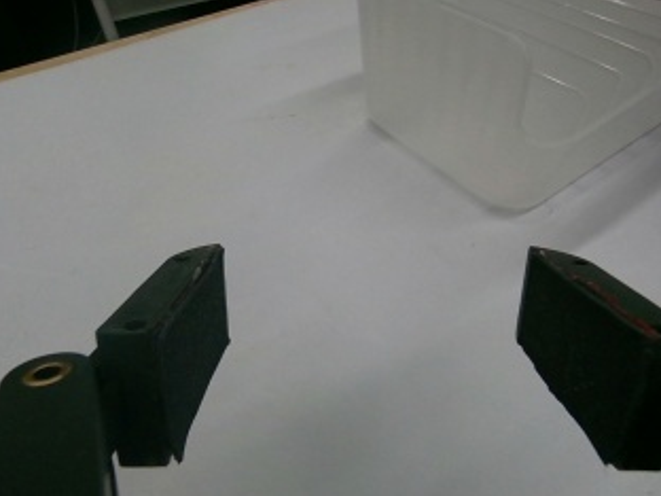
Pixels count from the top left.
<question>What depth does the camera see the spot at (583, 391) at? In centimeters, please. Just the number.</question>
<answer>8.2</answer>
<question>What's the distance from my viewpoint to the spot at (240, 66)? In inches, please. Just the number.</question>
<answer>14.2</answer>
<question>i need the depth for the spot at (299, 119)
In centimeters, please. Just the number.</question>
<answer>30.9</answer>
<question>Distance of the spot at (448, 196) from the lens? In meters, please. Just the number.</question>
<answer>0.254</answer>
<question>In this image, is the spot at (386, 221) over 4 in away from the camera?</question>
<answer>Yes.</answer>
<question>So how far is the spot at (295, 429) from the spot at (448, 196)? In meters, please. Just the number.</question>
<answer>0.149</answer>
